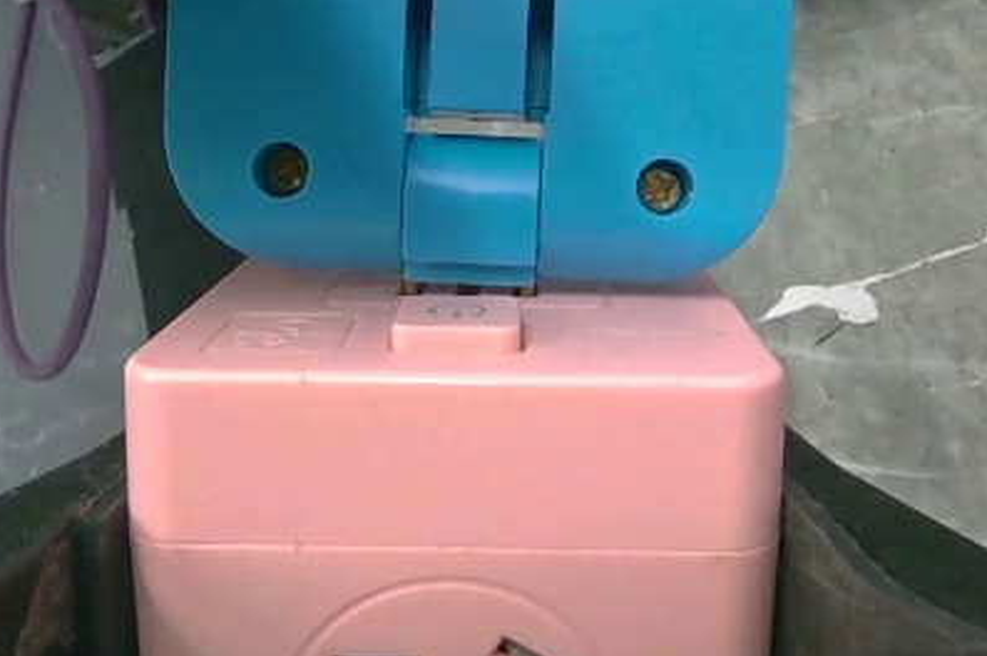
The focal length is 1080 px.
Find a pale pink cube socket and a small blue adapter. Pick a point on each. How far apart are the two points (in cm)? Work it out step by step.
Pale pink cube socket: at (456, 480), depth ≈ 9.2 cm
Small blue adapter: at (478, 113), depth ≈ 10.8 cm
Offset in the image plane ≈ 3.4 cm
Depth offset = 10.8 - 9.2 = 1.6 cm
Distance = sqrt(offset in the image plane^2 + depth offset^2) = sqrt(3.4^2 + 1.6^2) = 3.8 cm
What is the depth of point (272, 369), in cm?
9.2
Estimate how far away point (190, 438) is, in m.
0.092
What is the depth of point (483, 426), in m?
0.091
